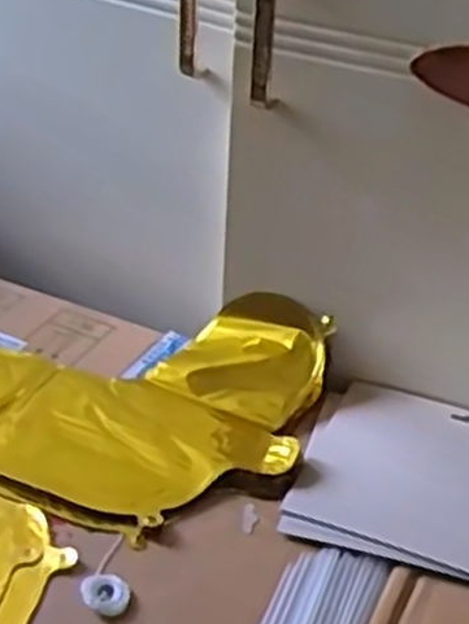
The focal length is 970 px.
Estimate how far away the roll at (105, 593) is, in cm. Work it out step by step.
Edges: (80, 595), (132, 595)
Physical span ≈ 3.2 cm
Span in the image = 132 - 80 = 52 px
Depth = focal length × physical span / span in the image = 970 × 3.2 / 52 = 59.7 cm
